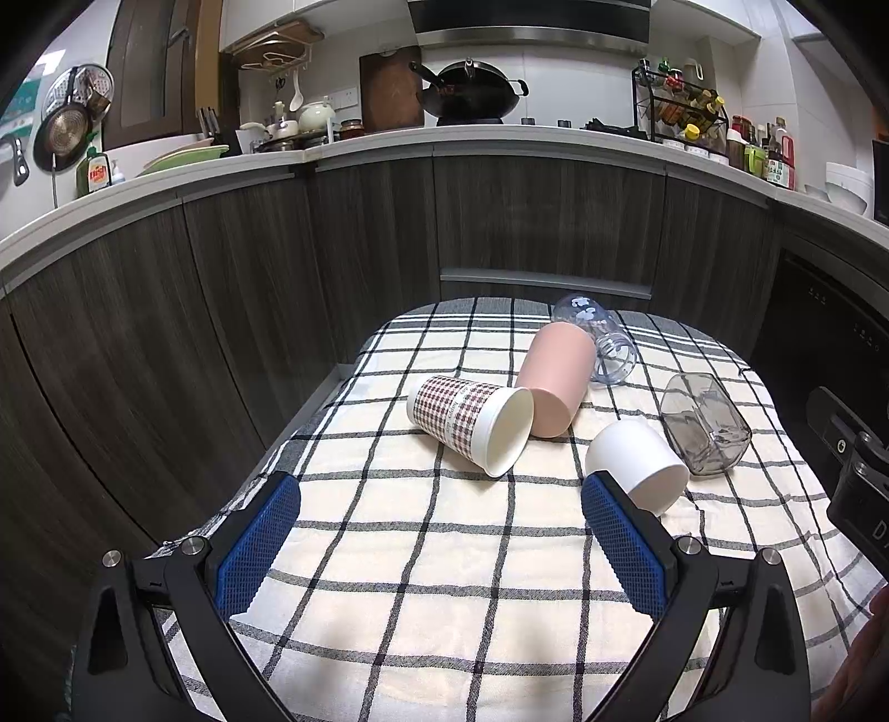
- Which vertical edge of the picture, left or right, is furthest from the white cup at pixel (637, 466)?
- left
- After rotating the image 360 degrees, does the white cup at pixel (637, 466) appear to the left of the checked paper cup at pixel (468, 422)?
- no
